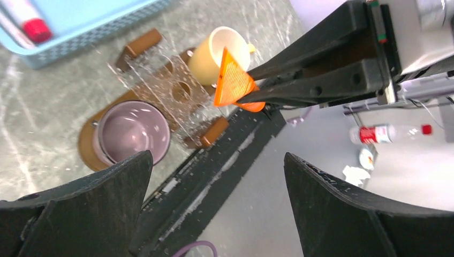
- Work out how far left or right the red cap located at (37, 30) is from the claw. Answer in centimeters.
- left 25.1 cm
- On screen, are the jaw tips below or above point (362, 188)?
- above
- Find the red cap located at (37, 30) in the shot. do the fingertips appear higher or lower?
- lower
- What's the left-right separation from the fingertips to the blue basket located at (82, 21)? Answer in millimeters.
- left 227 mm
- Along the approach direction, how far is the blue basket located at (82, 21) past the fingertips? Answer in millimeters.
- 284 mm
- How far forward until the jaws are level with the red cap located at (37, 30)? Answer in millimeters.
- 215 mm
